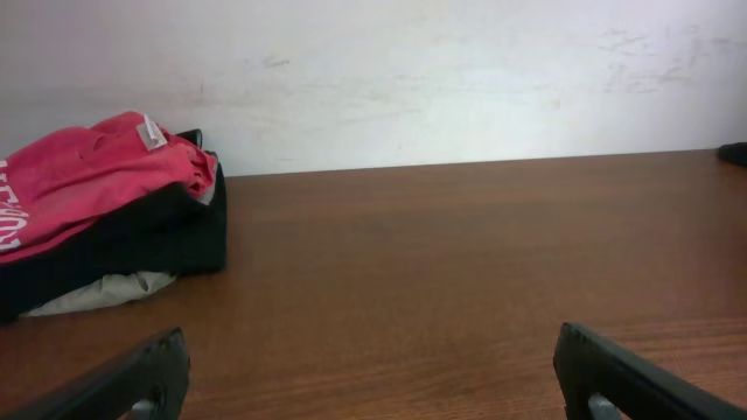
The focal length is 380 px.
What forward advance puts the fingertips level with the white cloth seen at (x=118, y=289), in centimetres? 20cm
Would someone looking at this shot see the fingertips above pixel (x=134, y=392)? yes
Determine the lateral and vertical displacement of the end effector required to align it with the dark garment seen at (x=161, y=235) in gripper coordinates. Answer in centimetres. 21cm to the left, 12cm down
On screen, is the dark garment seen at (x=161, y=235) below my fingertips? no
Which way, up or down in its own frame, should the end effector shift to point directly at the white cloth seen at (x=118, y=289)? down
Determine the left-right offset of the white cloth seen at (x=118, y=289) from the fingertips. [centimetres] 23cm to the left
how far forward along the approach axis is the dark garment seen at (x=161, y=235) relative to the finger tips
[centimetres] 26cm
